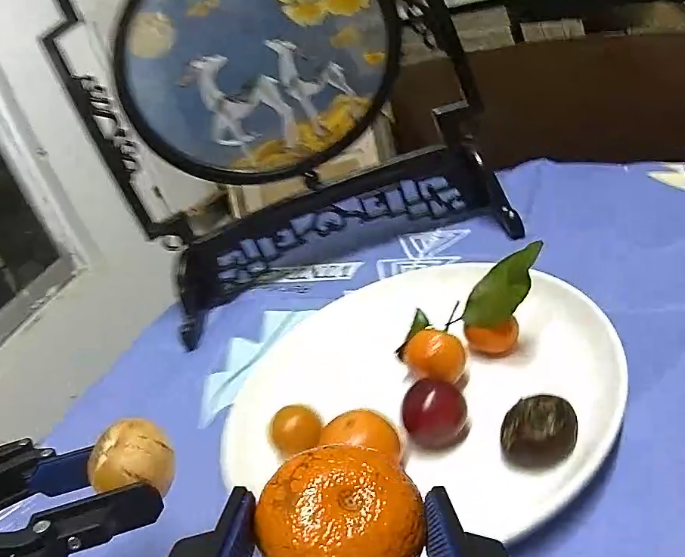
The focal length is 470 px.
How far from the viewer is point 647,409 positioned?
22.3 cm

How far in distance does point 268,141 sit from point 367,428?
35.5 centimetres

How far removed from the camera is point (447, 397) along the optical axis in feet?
0.801

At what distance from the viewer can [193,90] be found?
462 mm

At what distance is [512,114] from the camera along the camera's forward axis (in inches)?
42.57

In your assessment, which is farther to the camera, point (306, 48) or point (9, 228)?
point (9, 228)

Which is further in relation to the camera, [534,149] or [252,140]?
[534,149]

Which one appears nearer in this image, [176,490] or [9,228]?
[176,490]

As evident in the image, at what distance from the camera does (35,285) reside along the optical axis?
1.204 m

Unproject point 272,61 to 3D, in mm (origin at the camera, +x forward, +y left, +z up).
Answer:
(452, 71, 233)

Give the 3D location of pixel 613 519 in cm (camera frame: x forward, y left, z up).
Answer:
(17.7, -13.5, -11.0)

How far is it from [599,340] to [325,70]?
37.0 centimetres

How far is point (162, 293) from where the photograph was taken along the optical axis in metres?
1.476

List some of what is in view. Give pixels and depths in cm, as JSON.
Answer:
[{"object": "bright orange mandarin", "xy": [342, 524], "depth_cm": 9.6}]

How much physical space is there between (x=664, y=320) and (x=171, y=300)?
1.463m

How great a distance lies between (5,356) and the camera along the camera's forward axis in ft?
3.439

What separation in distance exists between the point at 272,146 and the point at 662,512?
0.473 m

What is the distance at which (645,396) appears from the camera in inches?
9.07
